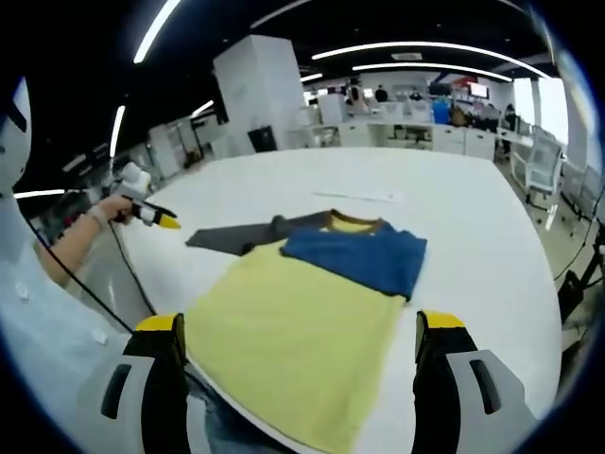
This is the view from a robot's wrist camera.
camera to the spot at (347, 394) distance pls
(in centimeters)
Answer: I'd estimate 17.5 centimeters.
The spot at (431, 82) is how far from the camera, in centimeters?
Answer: Close to 356.8 centimeters.
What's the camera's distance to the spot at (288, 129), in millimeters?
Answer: Looks like 2926 millimeters.
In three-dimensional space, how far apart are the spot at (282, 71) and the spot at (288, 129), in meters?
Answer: About 1.081 meters apart.
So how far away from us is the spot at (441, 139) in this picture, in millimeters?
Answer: I'd estimate 1618 millimeters.
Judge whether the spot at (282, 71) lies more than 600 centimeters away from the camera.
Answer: No.
